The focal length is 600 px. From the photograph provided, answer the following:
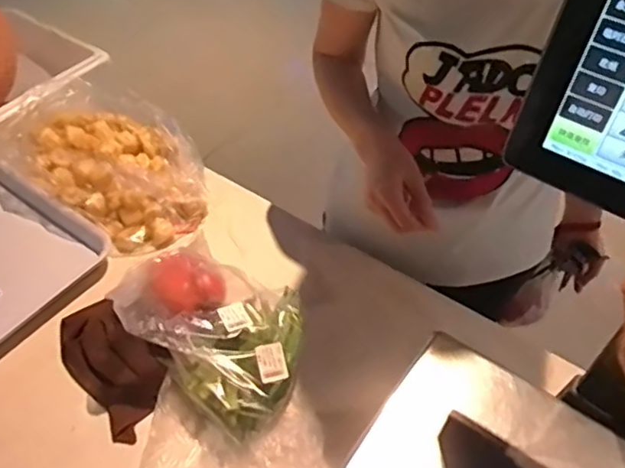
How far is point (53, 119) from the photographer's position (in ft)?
3.054

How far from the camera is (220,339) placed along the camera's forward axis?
66.7 centimetres

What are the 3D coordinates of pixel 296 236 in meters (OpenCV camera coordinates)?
(-0.023, 0.004, 0.877)

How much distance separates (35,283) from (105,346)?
14.7 cm

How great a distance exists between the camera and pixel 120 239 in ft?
2.724

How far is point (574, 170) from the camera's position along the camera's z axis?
0.409 metres

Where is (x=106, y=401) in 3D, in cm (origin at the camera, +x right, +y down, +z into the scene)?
(-23.5, 19.2, 69.0)

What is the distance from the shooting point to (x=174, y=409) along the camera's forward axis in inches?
26.92

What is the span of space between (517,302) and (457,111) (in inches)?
19.01

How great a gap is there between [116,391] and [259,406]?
17.7cm

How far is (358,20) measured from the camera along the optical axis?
764mm

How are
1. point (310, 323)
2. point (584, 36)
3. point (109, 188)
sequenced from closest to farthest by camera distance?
point (584, 36)
point (310, 323)
point (109, 188)

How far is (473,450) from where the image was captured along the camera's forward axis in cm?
50.5

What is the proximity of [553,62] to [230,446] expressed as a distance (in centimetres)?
49.8

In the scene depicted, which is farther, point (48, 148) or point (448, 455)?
point (48, 148)

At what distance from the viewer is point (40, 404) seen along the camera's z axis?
0.693 meters

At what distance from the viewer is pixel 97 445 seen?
65.9 centimetres

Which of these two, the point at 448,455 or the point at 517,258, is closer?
the point at 448,455

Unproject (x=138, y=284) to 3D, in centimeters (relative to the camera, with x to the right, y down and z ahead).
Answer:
(-18.7, 5.4, 64.8)

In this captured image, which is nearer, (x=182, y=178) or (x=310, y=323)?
(x=310, y=323)

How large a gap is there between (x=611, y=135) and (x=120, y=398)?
0.576 metres

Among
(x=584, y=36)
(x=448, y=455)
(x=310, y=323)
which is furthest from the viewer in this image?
(x=310, y=323)

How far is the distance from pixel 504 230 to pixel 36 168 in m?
0.681
